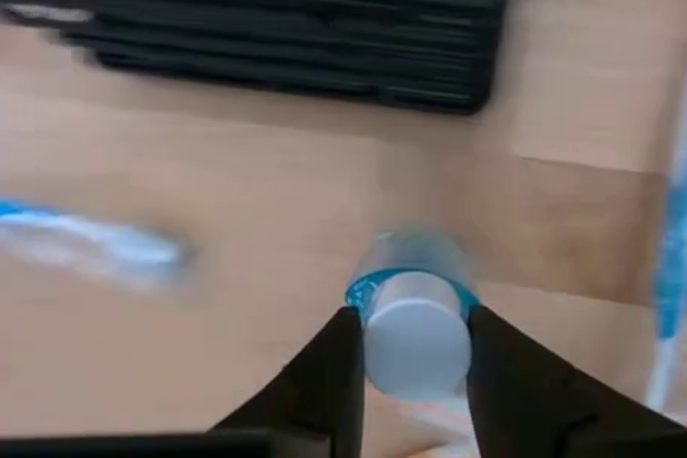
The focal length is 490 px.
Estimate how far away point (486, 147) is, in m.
0.18
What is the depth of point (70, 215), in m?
0.21
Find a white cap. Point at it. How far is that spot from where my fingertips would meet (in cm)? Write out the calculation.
Where the fingertips would meet: pixel (419, 329), depth: about 10.9 cm
White cap: pixel (415, 331), depth: about 9.8 cm
Forward = object depth - fingertip depth = 9.8 - 10.9 = -1.1 cm
Right of the fingertips: about -0.2 cm
Down from the fingertips: about -0.1 cm
Total distance = sqrt(forward^2 + right^2 + down^2) = sqrt((-1.1)^2 + (-0.2)^2 + (-0.1)^2) = 1.1 cm
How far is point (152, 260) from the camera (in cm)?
20.7
